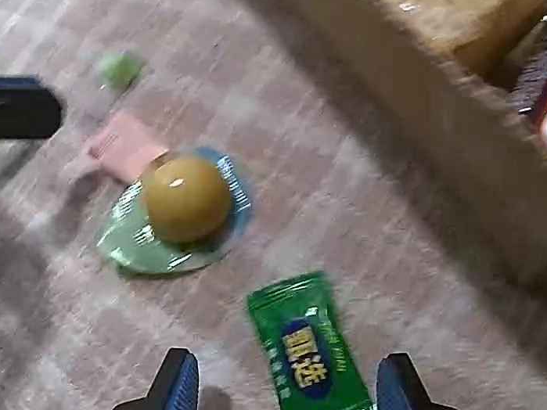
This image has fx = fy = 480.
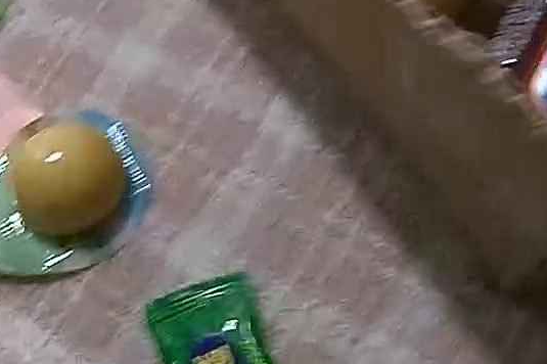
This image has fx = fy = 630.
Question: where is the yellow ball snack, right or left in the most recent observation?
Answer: left

